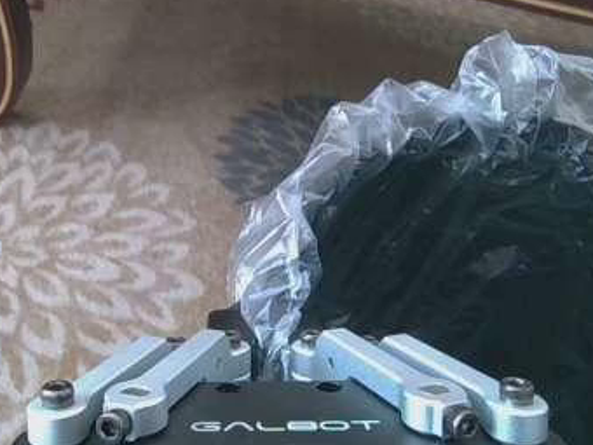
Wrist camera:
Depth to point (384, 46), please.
Roughly 1.242 meters from the viewpoint.
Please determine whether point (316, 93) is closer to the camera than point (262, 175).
no
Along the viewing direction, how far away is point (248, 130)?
The camera is 0.956 meters from point (248, 130).
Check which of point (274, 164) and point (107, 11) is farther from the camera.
That's point (107, 11).
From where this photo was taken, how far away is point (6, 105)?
Maybe 0.798 meters.
